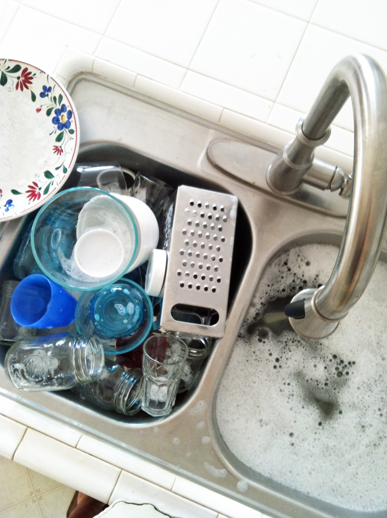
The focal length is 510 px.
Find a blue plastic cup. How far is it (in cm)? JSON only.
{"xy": [42, 303], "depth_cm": 75.7}
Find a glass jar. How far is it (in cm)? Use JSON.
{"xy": [54, 362], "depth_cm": 76.3}
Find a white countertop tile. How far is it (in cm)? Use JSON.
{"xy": [67, 465], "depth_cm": 73.7}
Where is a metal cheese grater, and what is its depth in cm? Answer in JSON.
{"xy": [198, 260], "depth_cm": 74.1}
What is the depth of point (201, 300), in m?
0.730
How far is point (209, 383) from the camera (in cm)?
76.1
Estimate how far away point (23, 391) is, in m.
0.758
